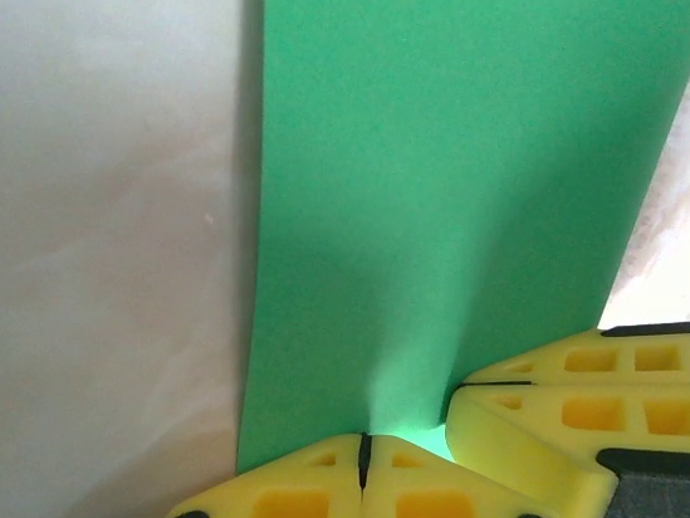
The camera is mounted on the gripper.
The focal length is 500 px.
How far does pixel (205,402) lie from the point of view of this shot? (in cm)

Pixel (205,402) sits about 6 cm away.

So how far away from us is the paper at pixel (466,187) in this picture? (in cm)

Maybe 8 cm.

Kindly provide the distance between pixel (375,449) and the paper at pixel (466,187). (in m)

roughly 0.05 m

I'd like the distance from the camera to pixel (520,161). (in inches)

The depth is 3 in.

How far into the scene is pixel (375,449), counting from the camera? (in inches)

Approximately 3 in.

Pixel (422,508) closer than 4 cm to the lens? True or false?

False

